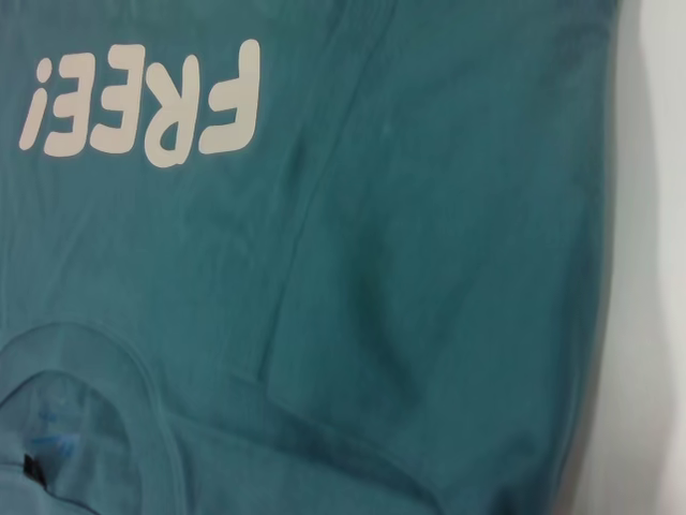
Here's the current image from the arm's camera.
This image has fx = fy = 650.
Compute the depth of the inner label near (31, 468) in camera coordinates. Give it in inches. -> It's 12.7 inches away.
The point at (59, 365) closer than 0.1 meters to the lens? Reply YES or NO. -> NO
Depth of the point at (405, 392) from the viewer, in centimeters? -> The camera is 21.9 centimeters from the point at (405, 392).
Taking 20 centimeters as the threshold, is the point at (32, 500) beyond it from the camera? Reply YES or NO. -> YES
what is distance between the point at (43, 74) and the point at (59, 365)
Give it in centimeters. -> 16.3 centimeters
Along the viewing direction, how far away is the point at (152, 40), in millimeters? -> Roughly 318 millimeters.
